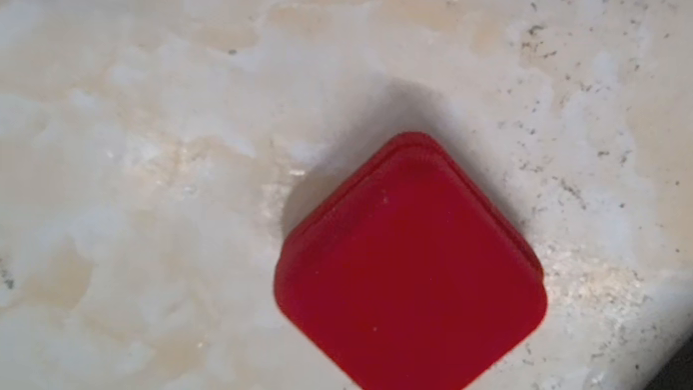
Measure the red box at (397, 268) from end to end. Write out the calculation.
Actual size ≈ 5.9 cm
Edges: (331, 196), (487, 367)
Size in pixels = √((487 − 331)² + (367 − 196)²) = 231 px
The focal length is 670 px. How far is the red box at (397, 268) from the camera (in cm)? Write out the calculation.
Depth = focal length × actual size ÷ size in pixels = 670 × 5.9 ÷ 231 = 17.1 cm
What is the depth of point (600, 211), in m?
0.192
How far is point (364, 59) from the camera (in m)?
0.170
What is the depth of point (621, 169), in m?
0.189
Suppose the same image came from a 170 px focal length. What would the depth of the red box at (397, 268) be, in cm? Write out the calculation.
Depth = focal length × actual size ÷ size in pixels = 170 × 5.9 ÷ 231 = 4.3 cm
